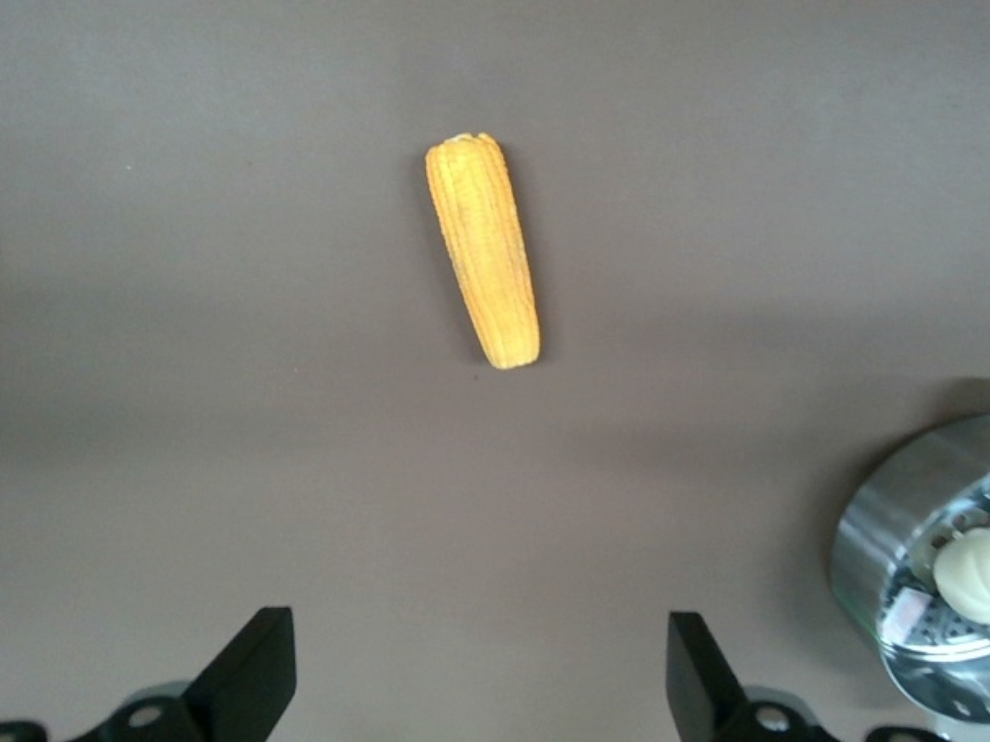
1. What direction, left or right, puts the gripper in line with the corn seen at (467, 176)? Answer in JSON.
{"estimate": "left"}
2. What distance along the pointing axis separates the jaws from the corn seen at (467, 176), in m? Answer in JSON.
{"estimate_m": 0.247}
